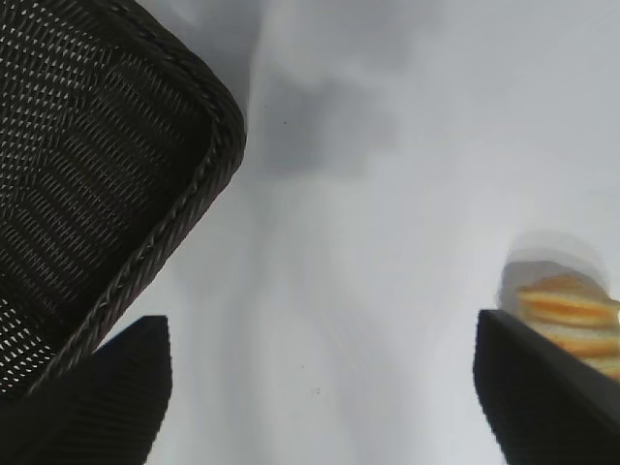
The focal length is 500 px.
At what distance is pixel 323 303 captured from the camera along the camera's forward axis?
0.338m

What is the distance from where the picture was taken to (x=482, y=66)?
31.7 centimetres

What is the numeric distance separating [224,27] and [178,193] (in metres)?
0.124

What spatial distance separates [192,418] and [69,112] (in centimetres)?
24.0

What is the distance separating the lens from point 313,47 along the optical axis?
34.4 cm

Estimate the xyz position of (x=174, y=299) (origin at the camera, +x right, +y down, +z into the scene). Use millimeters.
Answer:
(-101, 57, 364)

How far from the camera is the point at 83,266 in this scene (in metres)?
0.379

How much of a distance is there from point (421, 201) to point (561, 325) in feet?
0.351

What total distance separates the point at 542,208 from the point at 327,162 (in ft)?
0.452

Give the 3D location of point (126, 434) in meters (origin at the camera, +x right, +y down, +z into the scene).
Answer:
(-0.036, 0.041, 0.097)

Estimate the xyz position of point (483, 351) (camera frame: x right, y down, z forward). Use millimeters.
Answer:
(40, 30, 116)

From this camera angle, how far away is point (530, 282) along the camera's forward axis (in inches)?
12.07

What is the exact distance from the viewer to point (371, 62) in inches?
13.15

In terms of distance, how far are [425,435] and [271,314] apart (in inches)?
5.00

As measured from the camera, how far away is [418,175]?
32.4 centimetres

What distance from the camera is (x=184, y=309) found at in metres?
0.362

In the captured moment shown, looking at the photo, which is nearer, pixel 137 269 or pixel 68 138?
pixel 137 269

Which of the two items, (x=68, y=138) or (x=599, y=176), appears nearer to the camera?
(x=599, y=176)

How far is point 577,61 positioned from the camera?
303 mm

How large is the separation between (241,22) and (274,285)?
0.620 ft
